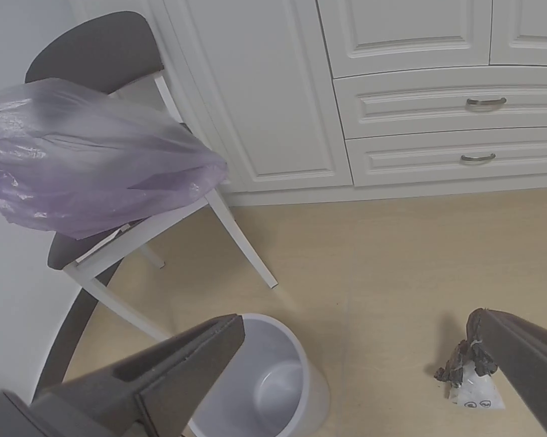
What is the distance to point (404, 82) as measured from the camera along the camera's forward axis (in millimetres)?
517

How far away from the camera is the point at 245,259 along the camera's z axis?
89.4 centimetres

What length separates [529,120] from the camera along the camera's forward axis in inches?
17.32

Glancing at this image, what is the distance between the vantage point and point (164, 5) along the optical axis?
0.566 meters

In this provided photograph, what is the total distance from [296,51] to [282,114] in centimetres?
18.4

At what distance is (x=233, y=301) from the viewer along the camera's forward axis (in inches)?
31.33

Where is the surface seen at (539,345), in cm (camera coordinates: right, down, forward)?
(7.0, 4.0, 4.5)

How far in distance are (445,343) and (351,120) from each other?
0.610 m

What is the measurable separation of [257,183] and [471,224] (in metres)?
0.733

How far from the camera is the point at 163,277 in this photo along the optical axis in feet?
3.207

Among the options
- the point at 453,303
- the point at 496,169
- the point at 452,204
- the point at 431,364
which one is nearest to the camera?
the point at 431,364

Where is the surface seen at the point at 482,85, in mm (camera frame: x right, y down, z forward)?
(489, -324, 441)

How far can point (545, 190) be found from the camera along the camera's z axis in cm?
56.1

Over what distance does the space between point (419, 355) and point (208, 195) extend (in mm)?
565

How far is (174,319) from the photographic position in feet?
2.710

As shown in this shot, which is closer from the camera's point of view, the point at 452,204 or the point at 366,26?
the point at 366,26

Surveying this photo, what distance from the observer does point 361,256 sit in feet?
2.386

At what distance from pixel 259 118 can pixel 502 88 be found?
67.6cm

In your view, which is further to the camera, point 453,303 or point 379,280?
point 379,280

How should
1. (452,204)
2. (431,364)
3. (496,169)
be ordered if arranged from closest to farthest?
(431,364) < (496,169) < (452,204)

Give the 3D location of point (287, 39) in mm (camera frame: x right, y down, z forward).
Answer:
(10, -424, 547)

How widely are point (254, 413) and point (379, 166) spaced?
733 millimetres

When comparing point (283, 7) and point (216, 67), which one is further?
point (216, 67)
